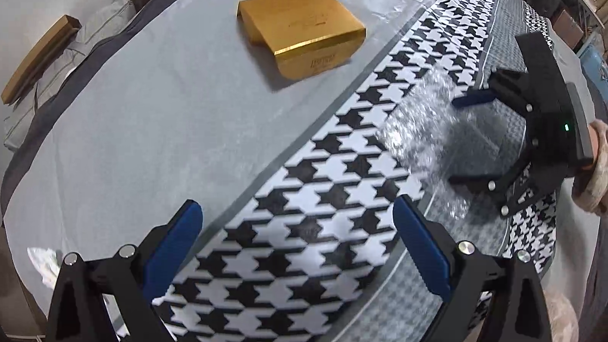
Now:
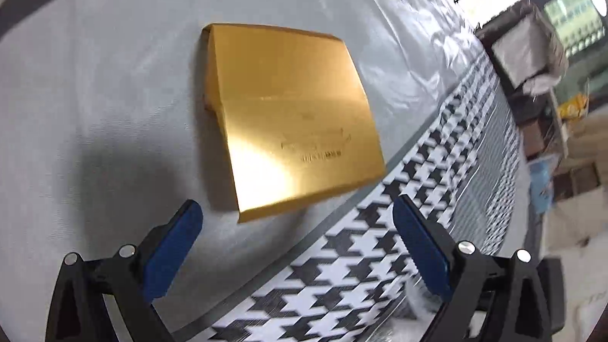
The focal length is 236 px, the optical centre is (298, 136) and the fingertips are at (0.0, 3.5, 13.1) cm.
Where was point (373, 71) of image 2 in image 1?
[357, 0]
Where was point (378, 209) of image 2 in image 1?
[393, 70]
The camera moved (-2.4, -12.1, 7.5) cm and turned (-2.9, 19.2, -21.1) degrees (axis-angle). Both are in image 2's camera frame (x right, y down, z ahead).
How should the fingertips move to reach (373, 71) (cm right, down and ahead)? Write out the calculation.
Same point in image 1: (357, 0)
Lens distortion: too large to triangulate
Estimated depth ≈ 23.1 cm
Right of the camera ≈ 7.8 cm
Down from the camera ≈ -6.8 cm
From the fingertips = (right, down, depth) - fingertips = (7.8, -6.8, 23.1) - (0.0, 3.5, 13.1) = (7.8, -10.3, 10.0) cm
Between the fingers? no
